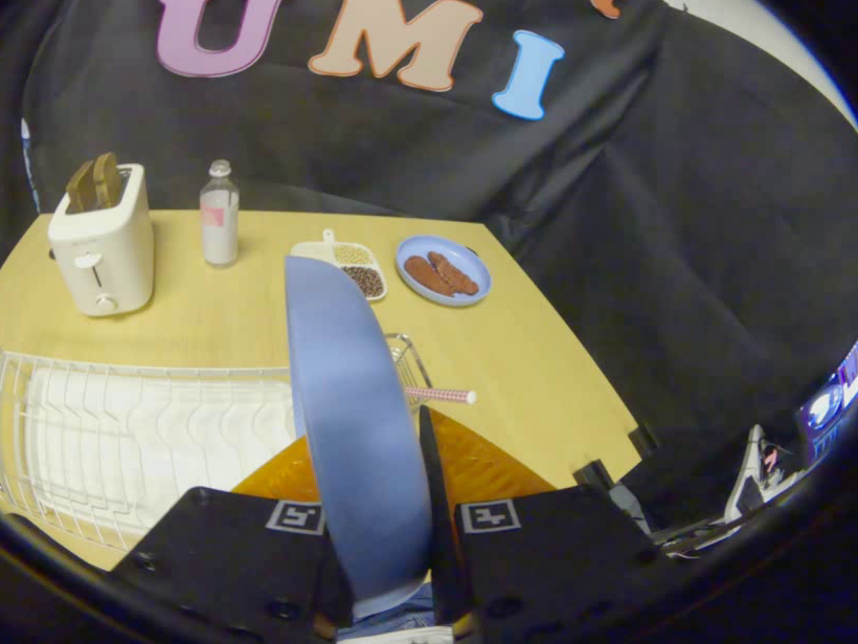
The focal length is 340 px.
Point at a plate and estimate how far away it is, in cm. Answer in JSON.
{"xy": [419, 244], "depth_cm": 75.0}
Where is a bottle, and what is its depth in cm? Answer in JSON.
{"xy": [219, 197], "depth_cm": 44.6}
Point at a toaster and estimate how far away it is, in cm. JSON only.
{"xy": [103, 247], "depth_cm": 29.2}
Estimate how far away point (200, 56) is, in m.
0.455
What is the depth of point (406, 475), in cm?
7.2
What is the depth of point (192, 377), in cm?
34.8
